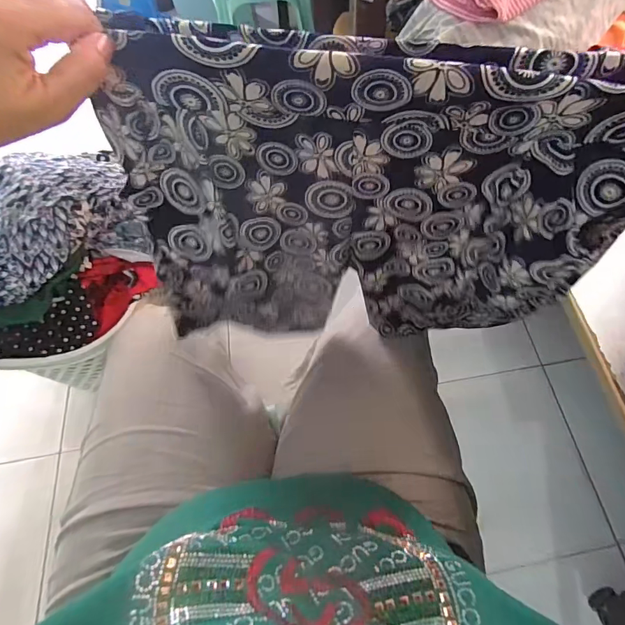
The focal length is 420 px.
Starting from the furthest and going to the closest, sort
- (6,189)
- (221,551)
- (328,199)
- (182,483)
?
(6,189) → (182,483) → (328,199) → (221,551)

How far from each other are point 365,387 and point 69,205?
52.9cm

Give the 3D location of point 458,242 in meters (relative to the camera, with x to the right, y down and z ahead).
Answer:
(0.147, -0.072, 0.401)

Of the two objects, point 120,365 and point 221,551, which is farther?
point 120,365

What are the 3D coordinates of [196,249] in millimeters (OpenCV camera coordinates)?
(-118, -68, 438)

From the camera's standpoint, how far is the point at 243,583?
262 mm

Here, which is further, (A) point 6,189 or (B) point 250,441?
(A) point 6,189

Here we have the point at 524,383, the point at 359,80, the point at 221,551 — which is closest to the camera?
the point at 359,80

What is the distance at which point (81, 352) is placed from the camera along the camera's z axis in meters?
0.715

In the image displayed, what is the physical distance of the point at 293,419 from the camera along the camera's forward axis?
0.541 metres

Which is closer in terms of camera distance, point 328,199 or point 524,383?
point 328,199

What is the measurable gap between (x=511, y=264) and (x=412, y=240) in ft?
0.312

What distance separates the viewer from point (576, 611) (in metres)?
0.875

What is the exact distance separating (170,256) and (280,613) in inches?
13.12

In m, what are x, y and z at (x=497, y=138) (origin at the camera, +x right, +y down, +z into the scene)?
(0.128, -0.121, 0.268)

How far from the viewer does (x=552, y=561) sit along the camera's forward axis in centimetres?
91.8

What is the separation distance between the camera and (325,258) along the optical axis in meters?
0.440

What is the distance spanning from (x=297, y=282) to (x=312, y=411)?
167 millimetres

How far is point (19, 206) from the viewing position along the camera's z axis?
0.641 meters

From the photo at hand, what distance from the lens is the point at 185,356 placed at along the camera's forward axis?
1.981ft

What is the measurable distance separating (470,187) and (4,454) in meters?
1.113

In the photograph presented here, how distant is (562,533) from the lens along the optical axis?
0.923 meters

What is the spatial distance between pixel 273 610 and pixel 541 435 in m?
0.927
